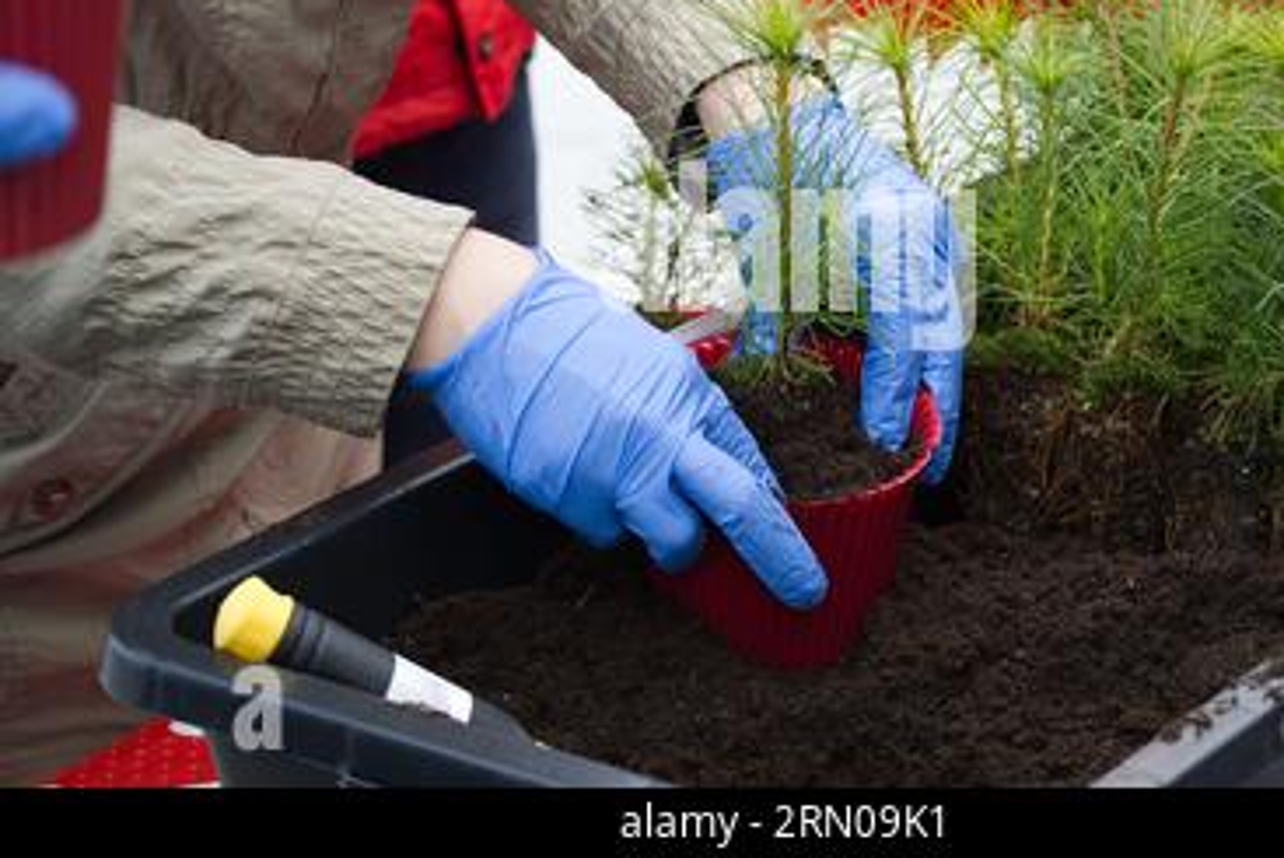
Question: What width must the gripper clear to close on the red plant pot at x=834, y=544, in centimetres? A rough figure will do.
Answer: Roughly 12 centimetres.

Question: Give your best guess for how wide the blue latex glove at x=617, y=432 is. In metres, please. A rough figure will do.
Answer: Somewhere near 0.08 metres.

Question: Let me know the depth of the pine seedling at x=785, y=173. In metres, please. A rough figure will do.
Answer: Roughly 1.31 metres from the viewpoint.

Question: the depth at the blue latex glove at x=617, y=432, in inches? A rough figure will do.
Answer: The camera is 51 inches from the blue latex glove at x=617, y=432.

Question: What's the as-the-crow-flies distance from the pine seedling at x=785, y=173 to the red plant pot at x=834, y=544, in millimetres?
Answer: I get 153 millimetres.

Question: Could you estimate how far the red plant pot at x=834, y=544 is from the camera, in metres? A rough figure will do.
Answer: Maybe 1.29 metres.

